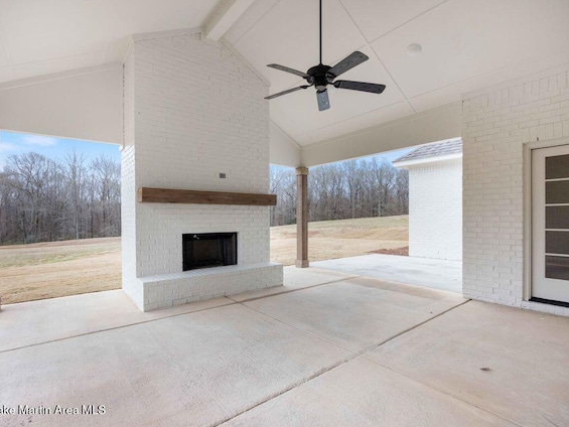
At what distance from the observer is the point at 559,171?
373 cm

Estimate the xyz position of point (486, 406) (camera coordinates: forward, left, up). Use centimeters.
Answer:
(187, -124, -119)

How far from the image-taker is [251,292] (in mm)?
4506

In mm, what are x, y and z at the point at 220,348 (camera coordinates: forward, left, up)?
(2588, 577, -1204)

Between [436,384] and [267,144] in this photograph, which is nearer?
[436,384]

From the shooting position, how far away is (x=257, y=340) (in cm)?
276

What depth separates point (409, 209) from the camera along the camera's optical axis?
29.9 ft

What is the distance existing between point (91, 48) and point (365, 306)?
15.8 ft

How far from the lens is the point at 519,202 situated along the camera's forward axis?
3.89 m

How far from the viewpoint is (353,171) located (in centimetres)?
1318

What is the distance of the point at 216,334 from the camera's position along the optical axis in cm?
290

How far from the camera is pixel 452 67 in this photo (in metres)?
3.95

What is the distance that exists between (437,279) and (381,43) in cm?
412

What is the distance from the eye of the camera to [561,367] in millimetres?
2371

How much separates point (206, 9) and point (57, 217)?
4315 mm

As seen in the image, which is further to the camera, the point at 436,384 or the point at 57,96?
the point at 57,96

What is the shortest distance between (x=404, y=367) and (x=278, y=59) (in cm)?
440

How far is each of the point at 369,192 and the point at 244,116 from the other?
30.4ft

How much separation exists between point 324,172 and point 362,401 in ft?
36.1

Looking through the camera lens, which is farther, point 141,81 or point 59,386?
point 141,81

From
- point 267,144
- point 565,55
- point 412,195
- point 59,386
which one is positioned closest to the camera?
point 59,386

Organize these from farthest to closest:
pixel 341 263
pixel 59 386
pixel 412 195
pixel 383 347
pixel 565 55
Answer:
pixel 412 195 → pixel 341 263 → pixel 565 55 → pixel 383 347 → pixel 59 386

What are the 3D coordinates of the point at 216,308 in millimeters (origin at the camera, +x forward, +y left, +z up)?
(3730, 883, -1219)
